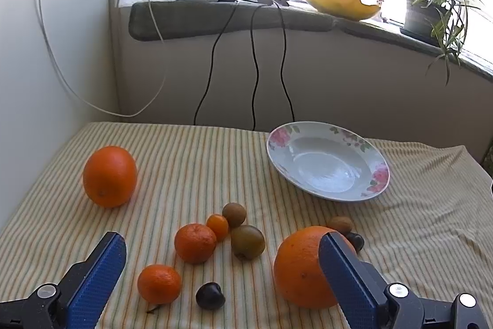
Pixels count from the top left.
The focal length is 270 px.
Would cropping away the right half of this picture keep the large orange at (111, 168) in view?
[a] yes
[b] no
a

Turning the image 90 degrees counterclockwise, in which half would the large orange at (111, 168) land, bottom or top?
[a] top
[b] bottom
b

